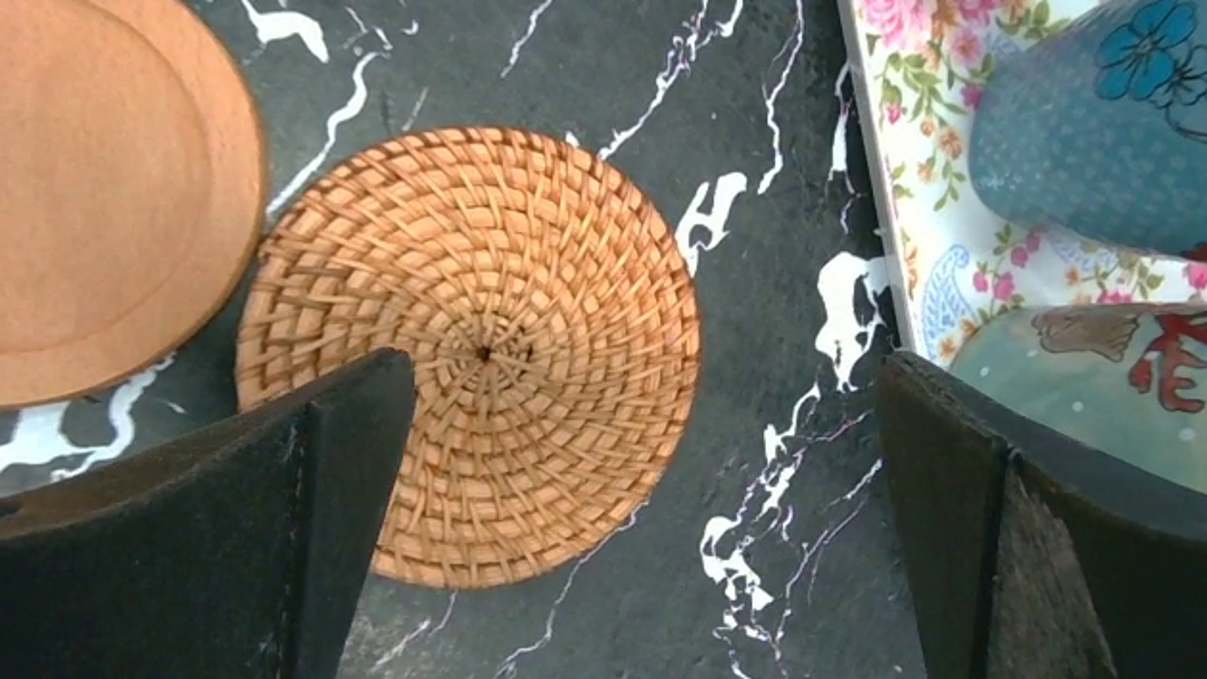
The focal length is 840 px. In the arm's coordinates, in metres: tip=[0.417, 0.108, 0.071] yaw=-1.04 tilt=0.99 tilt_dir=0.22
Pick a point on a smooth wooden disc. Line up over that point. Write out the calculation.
Smooth wooden disc: pixel (66, 154)
Spot straight below the gripper: (548, 353)
Offset right in the picture: about -0.095 m
Offset up in the picture: about 0.041 m
Picture right, in the arm's axes = (cos(yaw), sin(yaw)) = (cos(-1.04), sin(-1.04)) = (0.506, -0.862)
Picture up, in the arm's axes = (-sin(yaw), cos(yaw)) = (0.862, 0.506)
Move = offset right * picture right + offset up * picture up = -0.095 * (0.506, -0.862) + 0.041 * (0.862, 0.506) = (-0.013, 0.103) m
New position = tip + move = (0.417, 0.108) + (-0.013, 0.103) = (0.404, 0.211) m
Distance to move = sqrt((-0.013)^2 + 0.103^2) = 0.104 m
Already lined up (within 0.02 m)? 0.104 >= 0.02, so no
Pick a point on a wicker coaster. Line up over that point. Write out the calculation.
Wicker coaster: pixel (478, 252)
Spot straight below the gripper: (548, 353)
Offset right in the picture: about -0.016 m
Offset up in the picture: about 0.024 m
Picture right, in the arm's axes = (cos(yaw), sin(yaw)) = (cos(-1.04), sin(-1.04)) = (0.506, -0.862)
Picture up, in the arm's axes = (-sin(yaw), cos(yaw)) = (0.862, 0.506)
Move = offset right * picture right + offset up * picture up = -0.016 * (0.506, -0.862) + 0.024 * (0.862, 0.506) = (0.013, 0.026) m
New position = tip + move = (0.417, 0.108) + (0.013, 0.026) = (0.430, 0.134) m
Distance to move = sqrt(0.013^2 + 0.026^2) = 0.029 m
Already lined up (within 0.02 m)? 0.029 >= 0.02, so no
